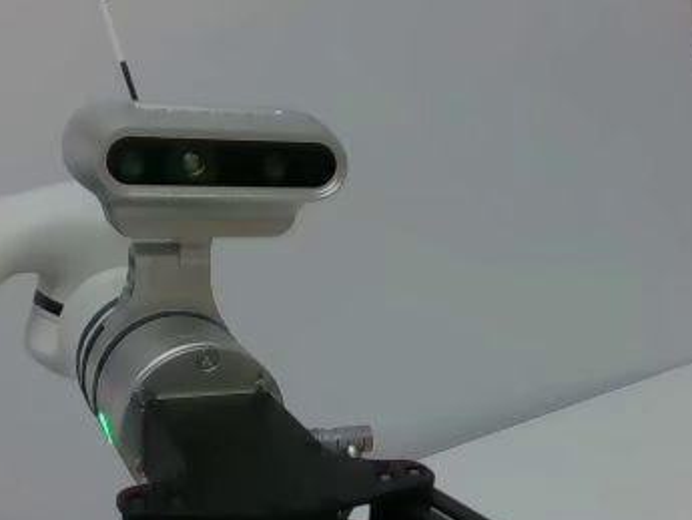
deeper object, the spot at 358,21 vs the spot at 624,504 ... the spot at 358,21
distance from the spot at 358,21 to the spot at 23,360 ... 12.9 inches
the spot at 23,360 depth estimate ... 33.2 inches
depth at the spot at 470,235 ... 34.6 inches
estimated depth of the spot at 374,17 ... 33.3 inches
camera depth of the spot at 668,107 ... 34.9 inches
